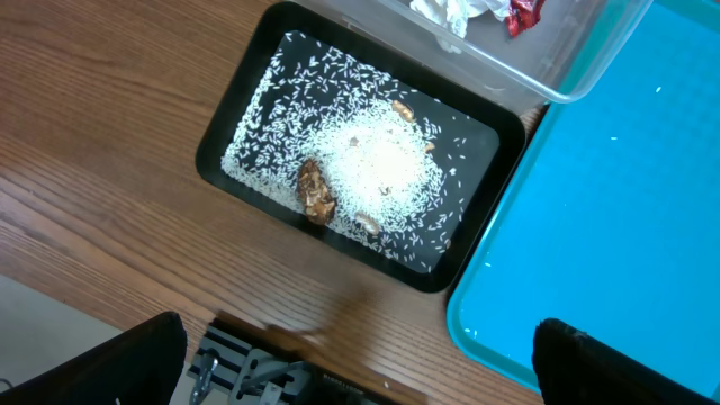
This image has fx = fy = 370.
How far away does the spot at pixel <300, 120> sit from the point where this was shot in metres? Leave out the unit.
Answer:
0.376
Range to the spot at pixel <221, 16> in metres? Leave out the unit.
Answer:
0.377
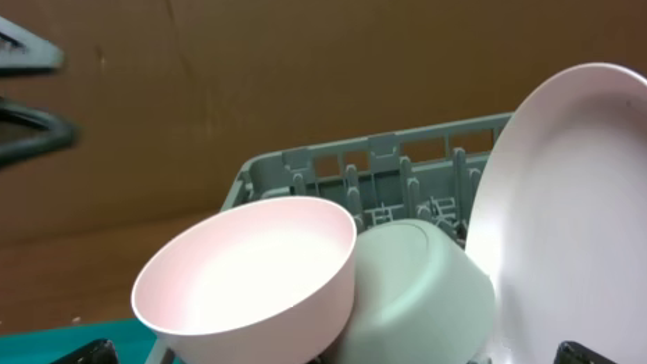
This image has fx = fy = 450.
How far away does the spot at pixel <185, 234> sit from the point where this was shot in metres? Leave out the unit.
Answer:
0.269
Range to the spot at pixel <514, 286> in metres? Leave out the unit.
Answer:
0.266
